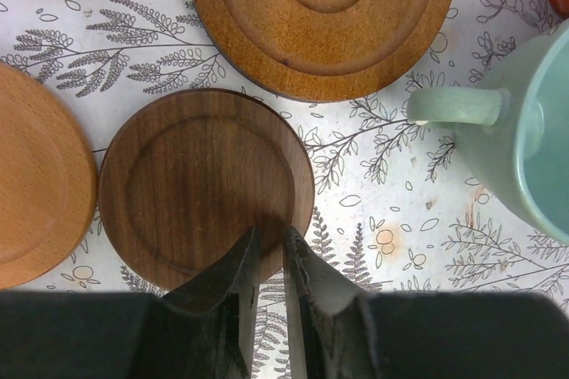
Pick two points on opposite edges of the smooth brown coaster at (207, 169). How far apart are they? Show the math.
Actual span: about 8.9 cm
Edge pixels: (99, 199), (312, 175)
Span in the image = sqrt((312 - 99)^2 + (199 - 175)^2) = 214 px
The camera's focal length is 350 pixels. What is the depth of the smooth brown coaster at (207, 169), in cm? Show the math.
Distance from the camera = focal length * actual span / span in the image = 350 * 8.9 / 214 = 14.6 cm
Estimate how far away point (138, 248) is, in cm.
14.5
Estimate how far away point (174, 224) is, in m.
0.145
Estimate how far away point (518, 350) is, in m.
0.031
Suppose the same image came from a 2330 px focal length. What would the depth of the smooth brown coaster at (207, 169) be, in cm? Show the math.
Distance from the camera = focal length * actual span / span in the image = 2330 * 8.9 / 214 = 96.9 cm
